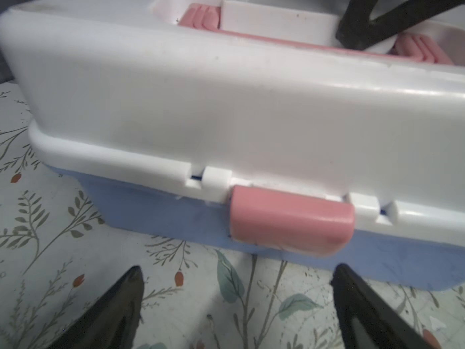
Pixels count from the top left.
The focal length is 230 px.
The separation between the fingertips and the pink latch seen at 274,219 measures 0.03 m.
